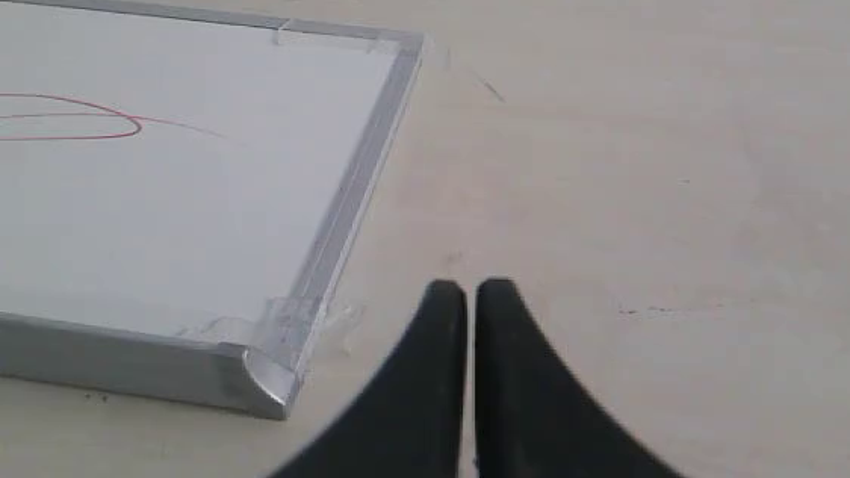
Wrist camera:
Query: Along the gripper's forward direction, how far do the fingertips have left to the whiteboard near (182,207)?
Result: Something like 9.7 in.
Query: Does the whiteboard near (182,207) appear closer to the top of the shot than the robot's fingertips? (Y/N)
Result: Y.
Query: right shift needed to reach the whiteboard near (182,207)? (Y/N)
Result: N
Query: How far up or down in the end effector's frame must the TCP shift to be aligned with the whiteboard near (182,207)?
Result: You'd move 3.9 in down.
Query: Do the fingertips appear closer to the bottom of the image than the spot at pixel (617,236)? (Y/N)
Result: Y.
